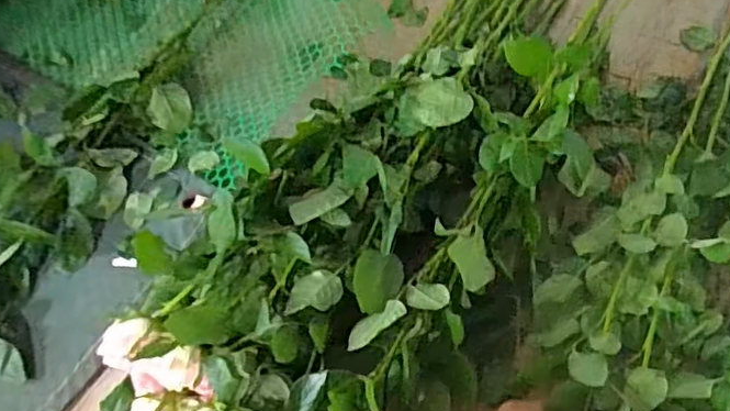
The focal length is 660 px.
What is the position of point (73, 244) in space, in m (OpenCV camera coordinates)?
(-0.292, 0.039, 0.764)

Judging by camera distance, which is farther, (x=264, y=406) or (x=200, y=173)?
(x=200, y=173)

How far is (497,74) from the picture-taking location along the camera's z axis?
2.363 feet

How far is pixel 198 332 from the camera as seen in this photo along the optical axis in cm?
60.8

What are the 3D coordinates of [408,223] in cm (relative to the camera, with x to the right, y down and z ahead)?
(4.6, 1.7, 64.5)

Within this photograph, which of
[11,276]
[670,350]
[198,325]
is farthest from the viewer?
[11,276]

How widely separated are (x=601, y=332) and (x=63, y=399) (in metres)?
0.51

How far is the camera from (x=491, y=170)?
62.2 centimetres

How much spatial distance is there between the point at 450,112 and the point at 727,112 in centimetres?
30.5

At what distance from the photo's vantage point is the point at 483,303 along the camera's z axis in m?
0.61

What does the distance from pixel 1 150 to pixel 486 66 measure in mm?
523

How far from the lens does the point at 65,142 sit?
812 mm

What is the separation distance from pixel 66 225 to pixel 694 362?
0.64 metres

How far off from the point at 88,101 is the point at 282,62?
224mm

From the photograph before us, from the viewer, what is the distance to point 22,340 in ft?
2.36

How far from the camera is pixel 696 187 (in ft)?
1.96

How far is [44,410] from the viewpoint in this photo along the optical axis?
694mm

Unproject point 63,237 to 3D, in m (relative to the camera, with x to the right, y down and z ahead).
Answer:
(-0.301, 0.032, 0.763)

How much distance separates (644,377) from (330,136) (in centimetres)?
37.2

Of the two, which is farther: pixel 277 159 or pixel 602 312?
pixel 277 159

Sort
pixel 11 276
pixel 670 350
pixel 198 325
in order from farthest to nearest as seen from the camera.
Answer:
1. pixel 11 276
2. pixel 198 325
3. pixel 670 350

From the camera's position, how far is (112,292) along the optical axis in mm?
734
